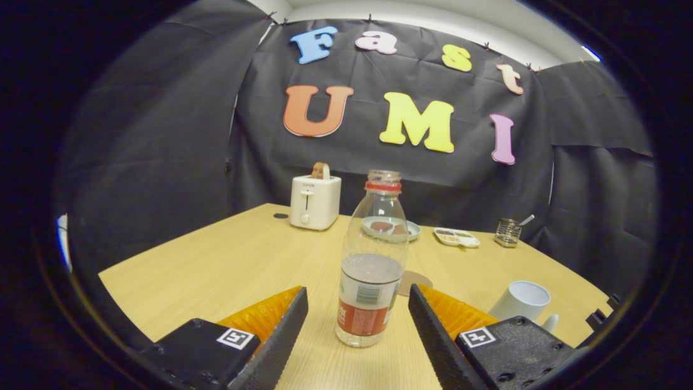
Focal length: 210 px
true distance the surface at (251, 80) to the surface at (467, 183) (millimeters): 1247
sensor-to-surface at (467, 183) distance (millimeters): 857
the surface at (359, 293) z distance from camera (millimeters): 165
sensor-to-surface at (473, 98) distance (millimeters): 849
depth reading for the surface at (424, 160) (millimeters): 863
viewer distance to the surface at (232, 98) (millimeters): 822
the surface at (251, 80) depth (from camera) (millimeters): 850
